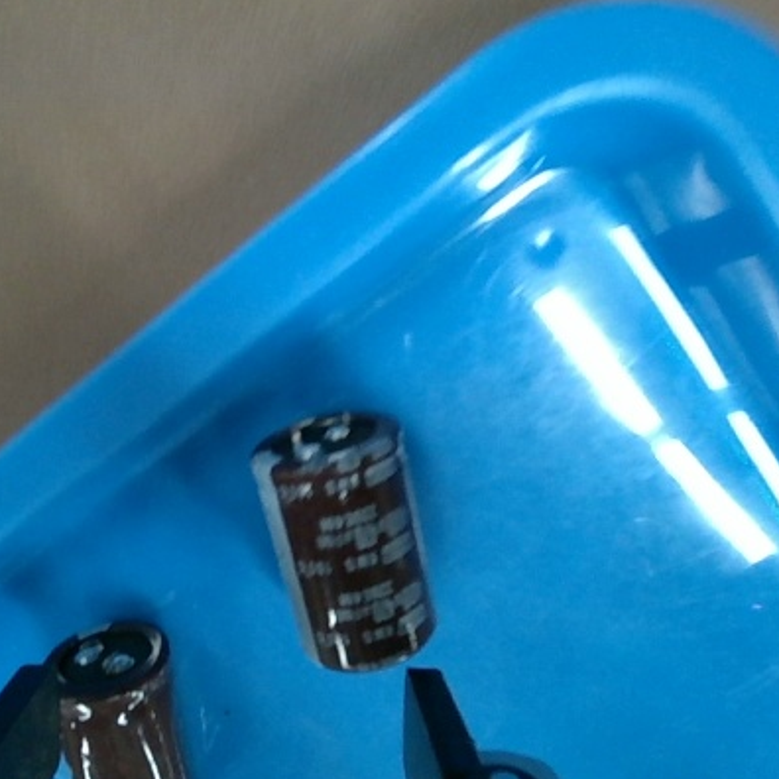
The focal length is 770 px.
(1) Judging by the photo, is the tray seen at (x=606, y=268) more to the left or more to the right than the dark cylindrical capacitor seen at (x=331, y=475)?
A: left
B: right
Solution: B
(2) Image-space vertical direction of the dark cylindrical capacitor relative to the tray seen at (x=606, y=268): up or down?
A: down
B: up
Solution: A
